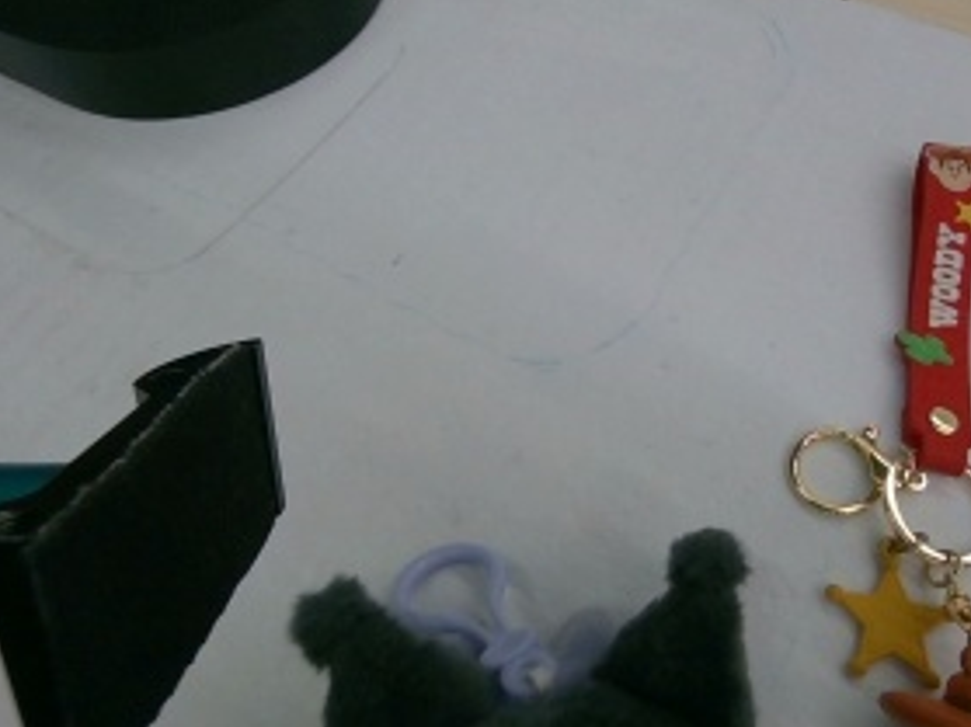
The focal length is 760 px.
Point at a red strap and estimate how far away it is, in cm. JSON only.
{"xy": [951, 217], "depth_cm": 21.8}
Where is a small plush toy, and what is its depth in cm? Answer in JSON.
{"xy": [422, 700], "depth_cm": 13.6}
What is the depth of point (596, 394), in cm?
20.7
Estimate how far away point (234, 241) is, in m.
0.240
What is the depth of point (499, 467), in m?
0.197
